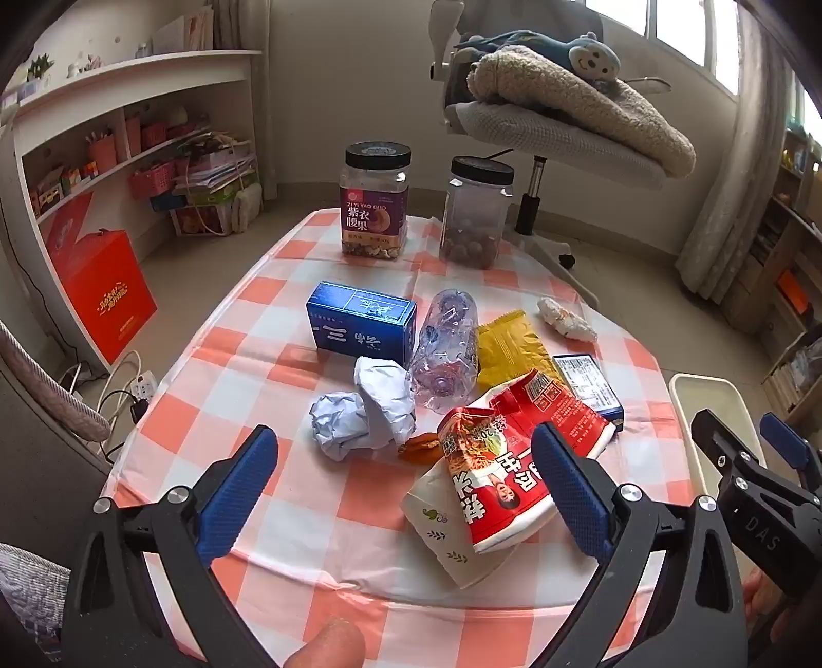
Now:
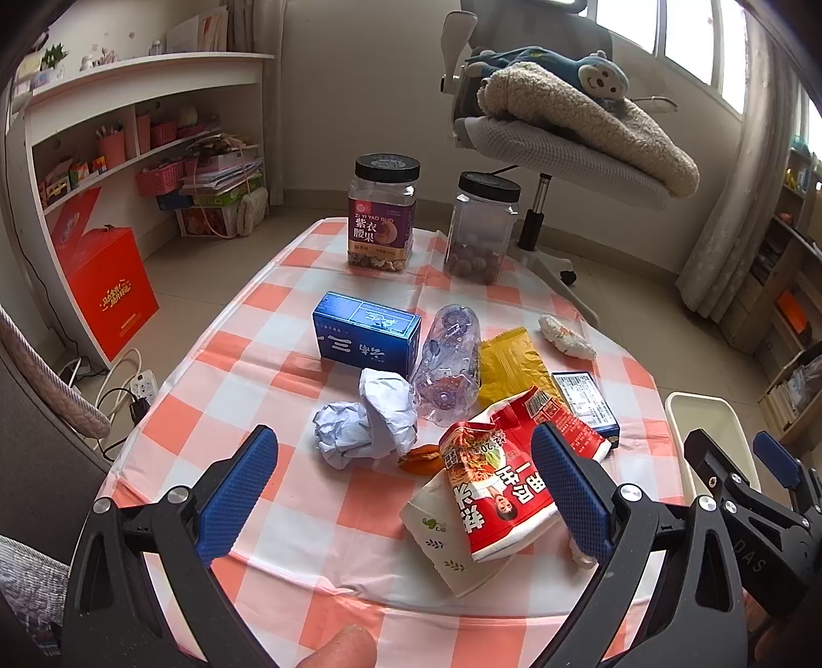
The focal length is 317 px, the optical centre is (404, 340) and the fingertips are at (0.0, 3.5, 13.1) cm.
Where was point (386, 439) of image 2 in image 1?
[383, 428]
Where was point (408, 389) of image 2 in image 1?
[405, 376]
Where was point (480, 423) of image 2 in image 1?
[479, 408]
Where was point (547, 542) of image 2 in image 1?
[553, 530]
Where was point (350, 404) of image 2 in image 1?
[347, 394]
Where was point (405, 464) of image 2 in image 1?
[404, 453]
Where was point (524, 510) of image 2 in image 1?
[526, 498]
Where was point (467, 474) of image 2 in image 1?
[466, 461]
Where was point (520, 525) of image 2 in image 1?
[523, 514]
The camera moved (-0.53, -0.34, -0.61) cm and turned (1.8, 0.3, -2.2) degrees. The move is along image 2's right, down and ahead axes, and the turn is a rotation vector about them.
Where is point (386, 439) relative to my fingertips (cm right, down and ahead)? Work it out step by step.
Same point in image 1: (383, 428)
Lens distortion: small
Without the rotation = (383, 428) rotated by (-1.8, -0.3, 2.2) degrees = (378, 438)
Shift in x = 378 − 386 = -8 px, too small to triangulate
Depth by eye ≈ 23.6 cm
Right of the camera ≈ -1.4 cm
Down from the camera ≈ 7.6 cm
Offset = (right, down, depth) − fingertips = (-1.4, 7.6, 23.6) − (0.0, 3.5, 13.1) = (-1.4, 4.1, 10.5) cm
Between the fingers? no
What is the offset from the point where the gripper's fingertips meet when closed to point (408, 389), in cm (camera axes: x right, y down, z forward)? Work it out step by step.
Same point in image 1: (405, 376)
Lens distortion: small
Without the rotation = (405, 376) rotated by (-1.8, -0.3, 2.2) degrees = (402, 386)
Shift in x = 402 − 408 = -6 px, too small to triangulate
Depth by eye ≈ 26.5 cm
Right of the camera = (x − centre x) × depth / focal length = (408 − 404) × 26.5 / 317 = 0.3 cm
Down from the camera = (y − centre y) × depth / focal length = (389 − 340) × 26.5 / 317 = 4.1 cm
Offset = (right, down, depth) − fingertips = (0.3, 4.1, 26.5) − (0.0, 3.5, 13.1) = (0.3, 0.6, 13.4) cm
Between the fingers? no
